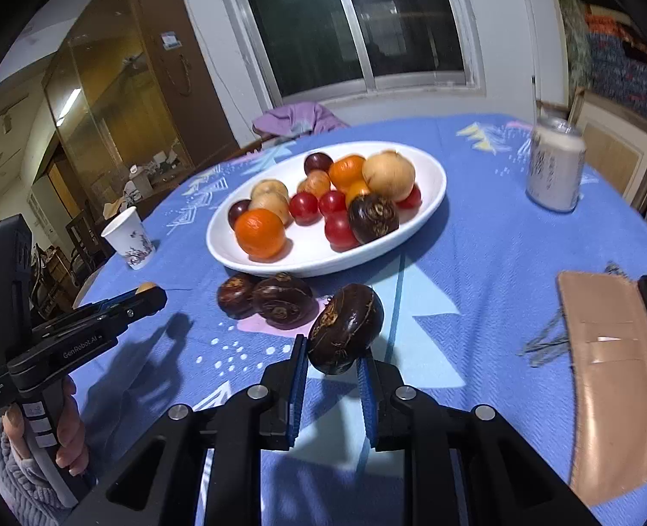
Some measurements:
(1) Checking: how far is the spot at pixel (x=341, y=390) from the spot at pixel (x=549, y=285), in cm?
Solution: 16.7 cm or so.
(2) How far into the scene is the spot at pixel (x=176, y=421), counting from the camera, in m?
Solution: The camera is 0.060 m from the spot at pixel (x=176, y=421).
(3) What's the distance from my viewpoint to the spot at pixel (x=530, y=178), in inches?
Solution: That's 8.1 in.
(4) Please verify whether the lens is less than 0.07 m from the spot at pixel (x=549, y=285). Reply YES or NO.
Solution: NO
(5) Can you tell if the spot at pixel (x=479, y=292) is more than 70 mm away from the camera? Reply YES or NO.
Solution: YES
